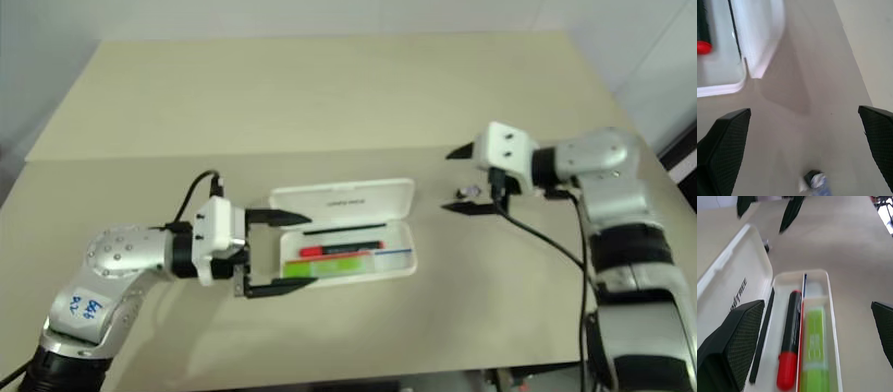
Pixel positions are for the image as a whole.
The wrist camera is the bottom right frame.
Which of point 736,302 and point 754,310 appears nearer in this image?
point 754,310

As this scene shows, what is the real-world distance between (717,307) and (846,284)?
0.532 feet

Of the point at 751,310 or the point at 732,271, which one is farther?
the point at 732,271

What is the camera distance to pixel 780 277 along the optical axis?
0.240m

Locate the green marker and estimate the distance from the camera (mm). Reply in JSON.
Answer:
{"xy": [815, 345], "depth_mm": 150}

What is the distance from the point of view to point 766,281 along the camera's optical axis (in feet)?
0.745

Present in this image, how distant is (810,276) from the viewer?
235 millimetres

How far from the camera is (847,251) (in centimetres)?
27.9

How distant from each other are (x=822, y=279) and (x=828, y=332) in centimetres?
8.7

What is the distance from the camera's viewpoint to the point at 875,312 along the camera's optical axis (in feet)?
0.314

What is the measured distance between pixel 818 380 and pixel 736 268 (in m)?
0.122

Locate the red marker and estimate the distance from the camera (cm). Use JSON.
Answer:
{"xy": [789, 339], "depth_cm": 15.8}

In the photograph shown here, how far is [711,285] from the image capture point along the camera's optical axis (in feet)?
0.388

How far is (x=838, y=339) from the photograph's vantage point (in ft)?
0.548

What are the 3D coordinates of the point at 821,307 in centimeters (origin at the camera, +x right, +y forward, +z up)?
(3.2, 19.1, -1.6)

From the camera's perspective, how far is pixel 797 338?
6.37 inches

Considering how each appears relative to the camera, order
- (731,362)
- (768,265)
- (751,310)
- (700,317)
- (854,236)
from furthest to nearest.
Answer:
(854,236)
(768,265)
(700,317)
(751,310)
(731,362)

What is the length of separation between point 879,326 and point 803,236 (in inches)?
11.52

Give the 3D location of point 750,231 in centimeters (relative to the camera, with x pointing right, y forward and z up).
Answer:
(-5.0, 18.6, 7.0)
